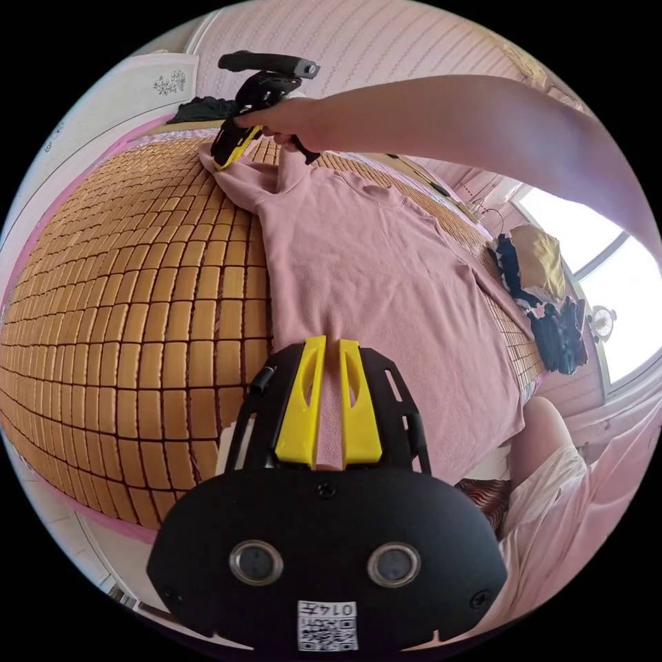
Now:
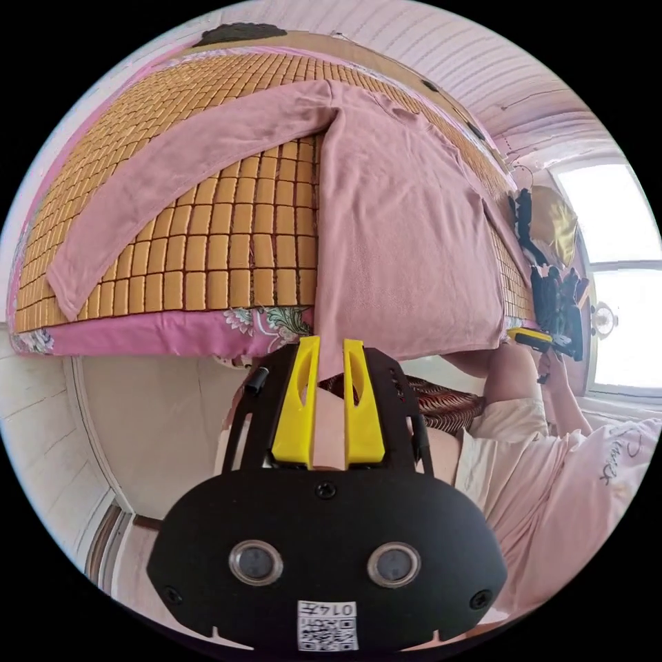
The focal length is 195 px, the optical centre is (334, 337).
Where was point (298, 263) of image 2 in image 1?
hidden
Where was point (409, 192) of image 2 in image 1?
[397, 292]
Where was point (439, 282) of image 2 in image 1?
[452, 406]
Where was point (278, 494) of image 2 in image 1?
on the gripper
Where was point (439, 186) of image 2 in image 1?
[428, 270]
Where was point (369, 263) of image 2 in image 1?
hidden
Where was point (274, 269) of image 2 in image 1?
hidden
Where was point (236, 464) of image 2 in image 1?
on the gripper
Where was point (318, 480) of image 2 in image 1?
on the gripper
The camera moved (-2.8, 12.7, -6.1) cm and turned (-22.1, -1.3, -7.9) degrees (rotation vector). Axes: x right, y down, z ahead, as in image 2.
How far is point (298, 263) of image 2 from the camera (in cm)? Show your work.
In image 1: hidden, so can't triangulate
Depth ≈ 22.8 cm
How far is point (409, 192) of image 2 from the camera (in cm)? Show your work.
In image 1: (397, 292)
Lens distortion: too large to triangulate
Depth ≈ 29.3 cm
